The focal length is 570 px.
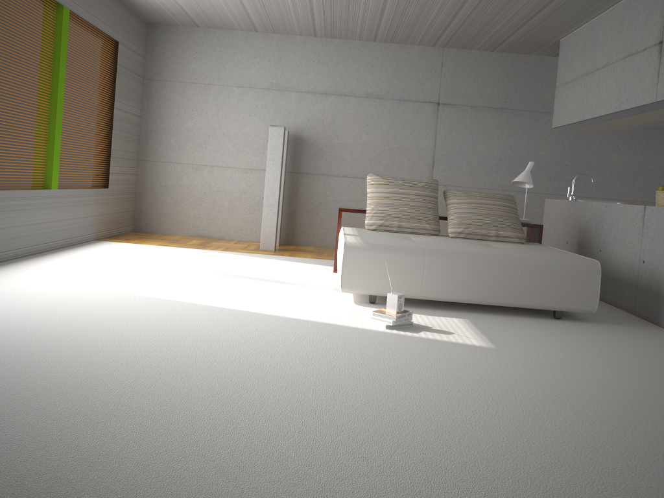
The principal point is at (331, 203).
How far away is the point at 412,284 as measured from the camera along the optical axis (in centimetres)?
470

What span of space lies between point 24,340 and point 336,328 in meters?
1.86

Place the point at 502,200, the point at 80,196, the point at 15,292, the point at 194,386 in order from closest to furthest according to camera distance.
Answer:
the point at 194,386, the point at 15,292, the point at 502,200, the point at 80,196

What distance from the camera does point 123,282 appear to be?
4.82 m

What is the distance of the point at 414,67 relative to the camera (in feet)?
28.2

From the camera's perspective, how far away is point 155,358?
9.71ft

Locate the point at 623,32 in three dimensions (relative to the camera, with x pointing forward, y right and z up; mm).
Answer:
(5954, 3028, 1770)

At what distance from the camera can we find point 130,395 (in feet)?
8.03

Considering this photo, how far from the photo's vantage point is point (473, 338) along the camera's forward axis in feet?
12.9

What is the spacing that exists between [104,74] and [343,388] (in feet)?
21.1

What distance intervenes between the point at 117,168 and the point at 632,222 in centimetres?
632

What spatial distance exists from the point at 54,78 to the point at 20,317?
339cm

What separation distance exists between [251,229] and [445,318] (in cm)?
473

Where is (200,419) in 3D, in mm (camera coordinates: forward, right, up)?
(2265, -521, -856)

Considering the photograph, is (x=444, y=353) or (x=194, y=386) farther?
(x=444, y=353)

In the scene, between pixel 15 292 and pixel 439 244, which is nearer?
pixel 15 292

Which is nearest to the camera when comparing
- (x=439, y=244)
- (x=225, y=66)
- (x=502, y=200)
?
(x=439, y=244)

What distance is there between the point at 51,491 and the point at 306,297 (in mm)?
3210

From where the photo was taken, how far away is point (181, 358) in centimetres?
298

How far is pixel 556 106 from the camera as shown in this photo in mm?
7654

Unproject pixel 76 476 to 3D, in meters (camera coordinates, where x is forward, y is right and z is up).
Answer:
(1.78, -0.79, -0.85)

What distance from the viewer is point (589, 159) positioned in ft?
28.3

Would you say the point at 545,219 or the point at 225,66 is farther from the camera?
the point at 225,66
